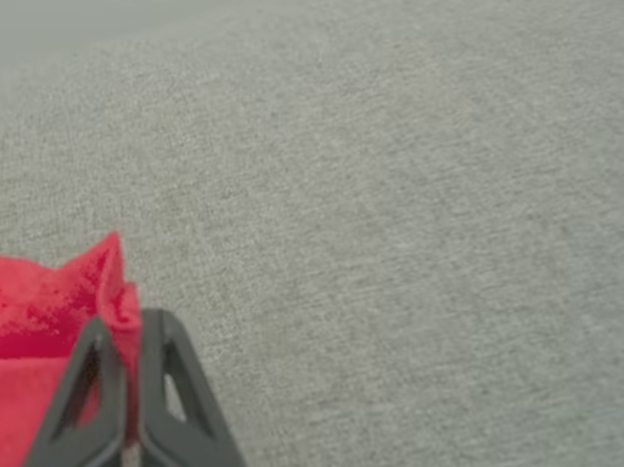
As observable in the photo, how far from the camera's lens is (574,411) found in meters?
0.157

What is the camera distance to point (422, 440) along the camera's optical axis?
149mm

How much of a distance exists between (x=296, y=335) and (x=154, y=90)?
0.470 ft

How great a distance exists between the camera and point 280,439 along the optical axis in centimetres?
14.7

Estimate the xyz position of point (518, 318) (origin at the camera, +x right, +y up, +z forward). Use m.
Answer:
(0.044, -0.020, 0.176)

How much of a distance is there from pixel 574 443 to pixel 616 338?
0.031m

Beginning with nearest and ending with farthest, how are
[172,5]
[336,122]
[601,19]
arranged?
[336,122], [601,19], [172,5]

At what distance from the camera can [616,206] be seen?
207 millimetres

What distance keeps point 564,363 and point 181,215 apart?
0.331 feet

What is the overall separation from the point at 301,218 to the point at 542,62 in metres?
0.116

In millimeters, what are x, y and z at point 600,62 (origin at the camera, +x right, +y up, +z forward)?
(92, 56, 271)

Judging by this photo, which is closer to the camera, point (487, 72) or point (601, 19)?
point (487, 72)

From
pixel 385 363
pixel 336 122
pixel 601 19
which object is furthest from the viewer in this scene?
pixel 601 19

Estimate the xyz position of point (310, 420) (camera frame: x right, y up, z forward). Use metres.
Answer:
(0.000, -0.039, 0.151)

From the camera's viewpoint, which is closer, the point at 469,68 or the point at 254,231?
the point at 254,231

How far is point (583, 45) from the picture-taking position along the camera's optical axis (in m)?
0.281

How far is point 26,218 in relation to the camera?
204mm

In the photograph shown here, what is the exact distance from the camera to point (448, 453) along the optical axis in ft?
0.485

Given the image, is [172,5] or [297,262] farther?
[172,5]

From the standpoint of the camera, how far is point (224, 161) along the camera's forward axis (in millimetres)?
226

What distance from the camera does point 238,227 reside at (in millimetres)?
200

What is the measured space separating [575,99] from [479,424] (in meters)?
0.134

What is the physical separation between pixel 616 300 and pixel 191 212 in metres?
0.105
